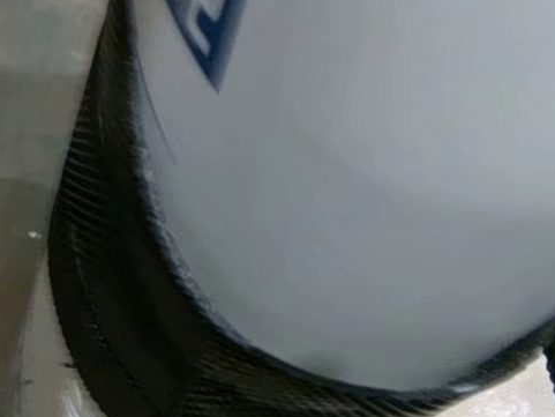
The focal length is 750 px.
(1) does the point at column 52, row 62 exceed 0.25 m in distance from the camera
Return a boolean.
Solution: true
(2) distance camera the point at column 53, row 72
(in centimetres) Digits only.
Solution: 31.3
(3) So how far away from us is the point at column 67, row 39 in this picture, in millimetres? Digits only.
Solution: 325
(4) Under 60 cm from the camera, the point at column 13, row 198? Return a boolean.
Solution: true
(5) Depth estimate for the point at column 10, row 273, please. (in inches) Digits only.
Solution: 10.3
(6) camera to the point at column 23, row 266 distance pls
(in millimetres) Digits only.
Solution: 266
